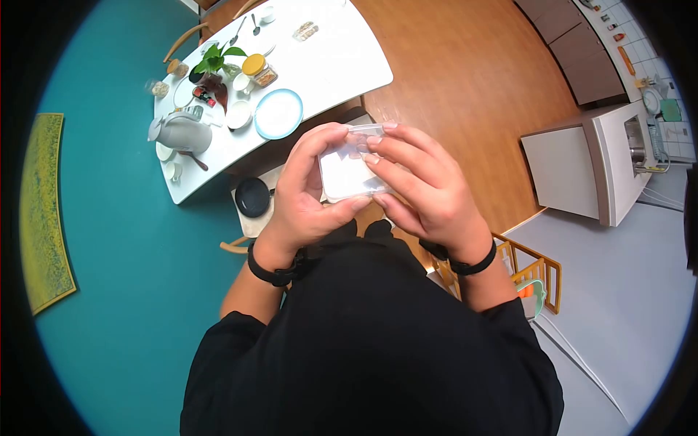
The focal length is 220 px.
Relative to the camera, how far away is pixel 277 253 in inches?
10.17

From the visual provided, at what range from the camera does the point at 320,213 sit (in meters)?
0.22

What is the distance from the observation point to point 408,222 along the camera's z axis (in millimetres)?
218

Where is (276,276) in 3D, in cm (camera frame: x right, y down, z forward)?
(-11.7, 7.6, 28.4)

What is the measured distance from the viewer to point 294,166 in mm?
196

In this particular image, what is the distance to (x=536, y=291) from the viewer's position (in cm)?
63.9

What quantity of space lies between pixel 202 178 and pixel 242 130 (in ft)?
0.97

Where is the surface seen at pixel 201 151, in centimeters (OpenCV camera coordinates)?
(-71.2, -31.3, 77.5)

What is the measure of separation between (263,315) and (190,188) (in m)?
0.87

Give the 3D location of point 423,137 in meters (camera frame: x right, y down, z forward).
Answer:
(0.059, -0.080, 0.198)

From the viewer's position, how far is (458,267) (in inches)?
11.41

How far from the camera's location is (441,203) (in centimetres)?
19.2

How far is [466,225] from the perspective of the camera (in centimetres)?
22.5

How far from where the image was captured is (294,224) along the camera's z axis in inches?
9.00
